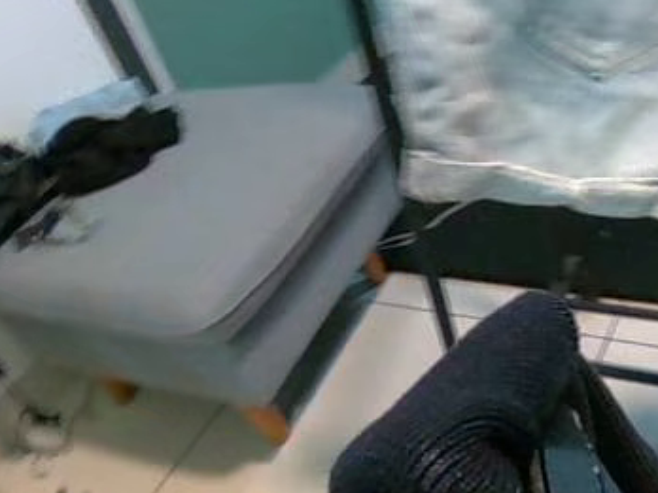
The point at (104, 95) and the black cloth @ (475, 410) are 137.9 cm apart.
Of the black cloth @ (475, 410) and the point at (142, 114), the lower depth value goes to the black cloth @ (475, 410).
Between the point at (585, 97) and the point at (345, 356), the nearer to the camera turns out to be the point at (585, 97).
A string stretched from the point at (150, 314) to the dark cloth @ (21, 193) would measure 39.3 cm.
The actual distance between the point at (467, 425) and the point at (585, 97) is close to 39.7 cm.
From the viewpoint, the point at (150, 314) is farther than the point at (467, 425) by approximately 84.6 cm.
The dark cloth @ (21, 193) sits 119.0 cm from the camera.
